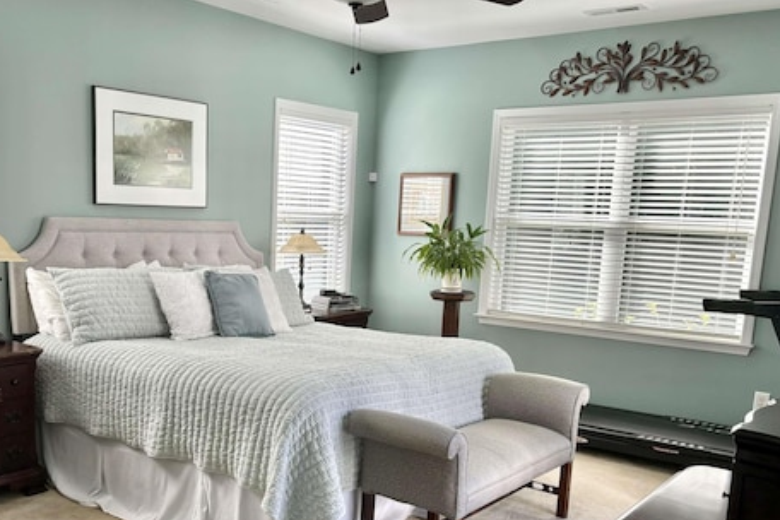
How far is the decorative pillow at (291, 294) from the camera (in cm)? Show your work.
Opposite edges: (277, 269), (303, 325)
True size: about 39.5 cm
Size in the image = sqrt((303 - 277)^2 + (325 - 269)^2) = 62 px
Focal length: about 810 px
Depth = focal length * true size / size in the image = 810 * 39.5 / 62 = 516.0 cm
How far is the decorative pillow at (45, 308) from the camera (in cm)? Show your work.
Opposite edges: (36, 268), (58, 339)
True size: about 41.2 cm
Size in the image = sqrt((58 - 36)^2 + (339 - 268)^2) = 74 px
Depth = focal length * true size / size in the image = 810 * 41.2 / 74 = 451.0 cm
